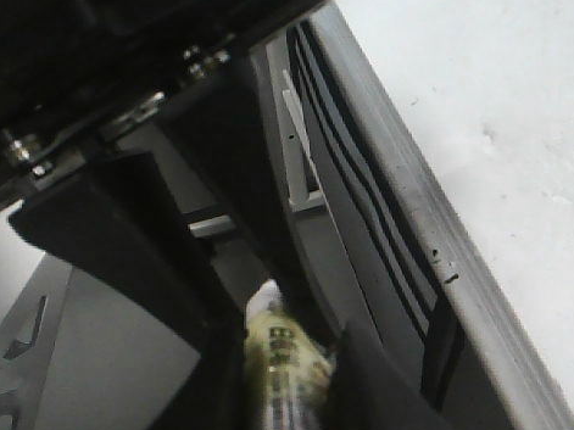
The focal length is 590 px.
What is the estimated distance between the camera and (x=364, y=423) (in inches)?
3.09

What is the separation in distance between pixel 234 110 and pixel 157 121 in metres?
0.016

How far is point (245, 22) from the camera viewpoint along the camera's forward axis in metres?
0.124

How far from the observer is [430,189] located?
0.265 meters

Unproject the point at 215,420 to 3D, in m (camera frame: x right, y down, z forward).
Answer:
(-0.009, 0.027, 0.079)

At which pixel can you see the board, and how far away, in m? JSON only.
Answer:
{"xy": [534, 89], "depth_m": 0.239}

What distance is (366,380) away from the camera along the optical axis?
88 mm

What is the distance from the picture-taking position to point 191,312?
14.3cm

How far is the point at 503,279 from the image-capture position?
22.8cm

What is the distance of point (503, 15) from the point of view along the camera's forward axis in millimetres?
261

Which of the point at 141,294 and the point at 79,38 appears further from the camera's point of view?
the point at 141,294

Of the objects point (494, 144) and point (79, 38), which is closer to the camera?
point (79, 38)

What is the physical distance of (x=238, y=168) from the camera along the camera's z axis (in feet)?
0.437

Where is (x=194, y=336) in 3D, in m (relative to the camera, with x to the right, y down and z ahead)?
(-0.022, 0.030, 0.145)

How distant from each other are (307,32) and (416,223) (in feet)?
0.571

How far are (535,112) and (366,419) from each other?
19.2cm

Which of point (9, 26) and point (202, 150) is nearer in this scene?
point (9, 26)
